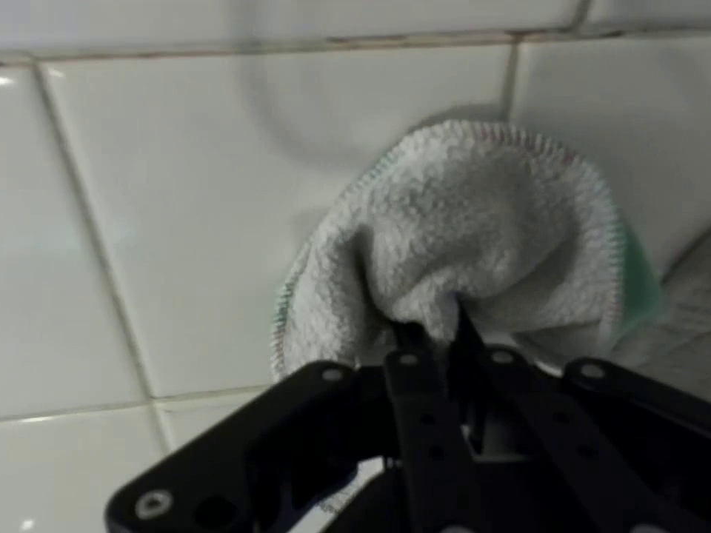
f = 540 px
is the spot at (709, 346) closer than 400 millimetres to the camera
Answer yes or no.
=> Yes.
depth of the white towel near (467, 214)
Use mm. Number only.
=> 146
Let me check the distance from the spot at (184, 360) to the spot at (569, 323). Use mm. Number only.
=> 119
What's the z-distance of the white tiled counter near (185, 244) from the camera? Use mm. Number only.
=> 146
